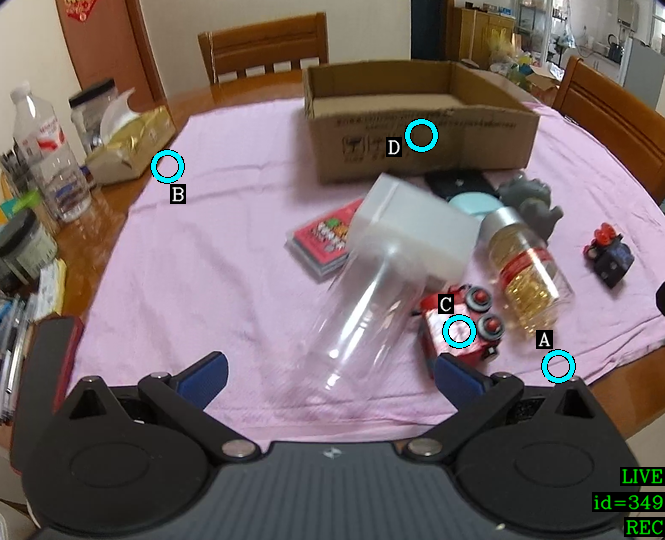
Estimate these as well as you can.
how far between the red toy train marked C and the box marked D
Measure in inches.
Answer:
Around 7.7 inches.
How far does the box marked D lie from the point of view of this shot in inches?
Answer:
Around 10.9 inches.
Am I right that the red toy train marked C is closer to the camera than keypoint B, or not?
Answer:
Yes.
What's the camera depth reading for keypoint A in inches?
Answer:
Around 6.8 inches.
